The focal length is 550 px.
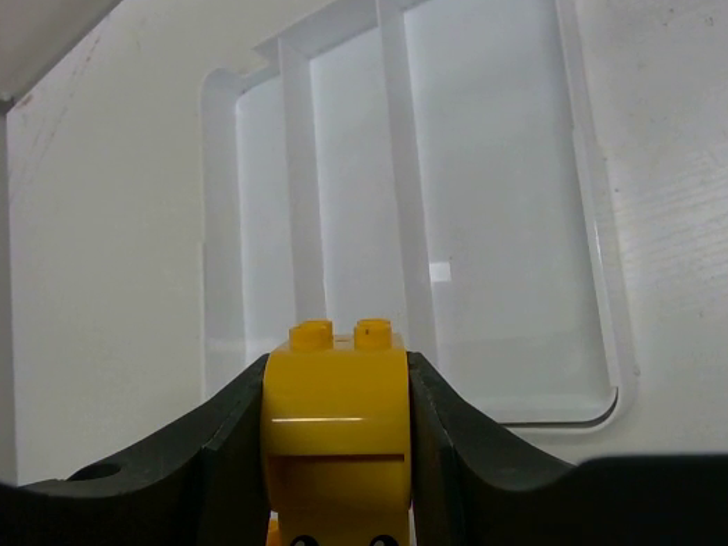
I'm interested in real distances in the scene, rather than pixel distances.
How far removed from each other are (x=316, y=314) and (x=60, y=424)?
37.3 cm

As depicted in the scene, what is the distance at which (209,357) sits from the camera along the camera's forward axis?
38.1cm

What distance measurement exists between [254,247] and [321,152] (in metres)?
0.089

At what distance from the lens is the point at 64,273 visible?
1.928ft

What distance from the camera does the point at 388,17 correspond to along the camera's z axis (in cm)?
34.3

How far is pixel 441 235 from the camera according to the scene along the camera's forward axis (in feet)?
1.067

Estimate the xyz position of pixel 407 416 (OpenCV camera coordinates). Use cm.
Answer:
(0.9, 3.1, 11.7)

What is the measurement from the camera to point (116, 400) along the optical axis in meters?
0.509

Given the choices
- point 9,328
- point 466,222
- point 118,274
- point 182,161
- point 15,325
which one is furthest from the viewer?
point 9,328

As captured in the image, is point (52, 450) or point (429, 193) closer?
point (429, 193)

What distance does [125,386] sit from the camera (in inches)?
19.77

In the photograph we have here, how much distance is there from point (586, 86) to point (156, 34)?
1.374 feet

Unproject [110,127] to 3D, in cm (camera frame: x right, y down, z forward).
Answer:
(-26.0, -14.9, 56.3)

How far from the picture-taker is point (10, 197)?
2.259 feet

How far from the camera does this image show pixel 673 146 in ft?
0.866

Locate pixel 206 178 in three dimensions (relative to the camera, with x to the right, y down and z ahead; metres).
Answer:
(-0.117, -0.070, 0.408)

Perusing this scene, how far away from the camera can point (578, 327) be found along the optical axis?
0.275 metres

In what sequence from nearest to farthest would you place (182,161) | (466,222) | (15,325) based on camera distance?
1. (466,222)
2. (182,161)
3. (15,325)

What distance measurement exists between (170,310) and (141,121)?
192 mm

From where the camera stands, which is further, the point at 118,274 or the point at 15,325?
the point at 15,325

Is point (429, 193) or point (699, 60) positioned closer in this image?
point (699, 60)

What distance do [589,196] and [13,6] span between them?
634 millimetres

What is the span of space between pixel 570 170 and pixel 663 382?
0.376ft
